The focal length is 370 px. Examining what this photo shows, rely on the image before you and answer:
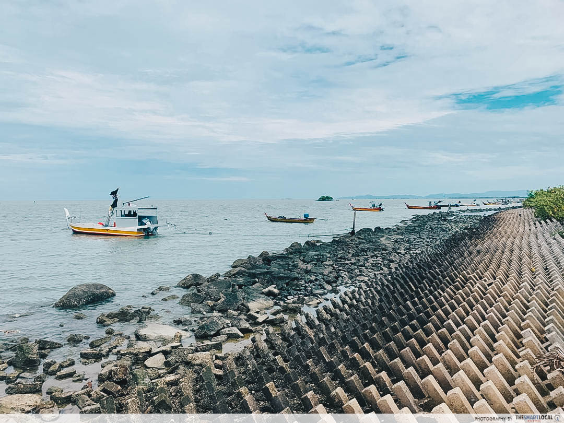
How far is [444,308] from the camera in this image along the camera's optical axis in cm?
750

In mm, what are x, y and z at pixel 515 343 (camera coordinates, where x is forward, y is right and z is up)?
(5770, 3640, -2058)

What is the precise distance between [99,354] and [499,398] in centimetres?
968

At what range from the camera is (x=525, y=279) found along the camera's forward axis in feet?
29.8

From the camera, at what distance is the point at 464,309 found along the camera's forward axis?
7.36 meters

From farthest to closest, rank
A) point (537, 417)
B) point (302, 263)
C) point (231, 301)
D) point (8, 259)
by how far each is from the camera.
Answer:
point (8, 259)
point (302, 263)
point (231, 301)
point (537, 417)

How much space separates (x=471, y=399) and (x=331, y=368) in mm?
2047

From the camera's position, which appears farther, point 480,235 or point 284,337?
point 480,235

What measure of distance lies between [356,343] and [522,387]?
99.9 inches

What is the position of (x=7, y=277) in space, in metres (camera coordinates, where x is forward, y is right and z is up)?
(24.58, -18.28, -4.39)

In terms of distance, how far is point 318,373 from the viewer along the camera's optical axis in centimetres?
543

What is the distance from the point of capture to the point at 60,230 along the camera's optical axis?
6125cm

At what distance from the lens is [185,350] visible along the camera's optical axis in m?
9.40

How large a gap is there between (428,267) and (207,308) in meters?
8.81

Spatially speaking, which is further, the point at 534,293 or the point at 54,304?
the point at 54,304

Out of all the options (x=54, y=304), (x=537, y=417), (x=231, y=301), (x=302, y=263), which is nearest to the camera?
(x=537, y=417)

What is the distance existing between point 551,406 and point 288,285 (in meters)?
14.0

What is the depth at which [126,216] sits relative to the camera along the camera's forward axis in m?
44.2

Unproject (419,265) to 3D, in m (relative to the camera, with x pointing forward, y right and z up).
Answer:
(15.22, 5.67, -2.20)

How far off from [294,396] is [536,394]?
287 centimetres

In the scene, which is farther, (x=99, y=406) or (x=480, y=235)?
(x=480, y=235)

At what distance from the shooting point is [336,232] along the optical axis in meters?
51.1

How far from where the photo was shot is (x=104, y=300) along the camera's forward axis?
17.1 meters
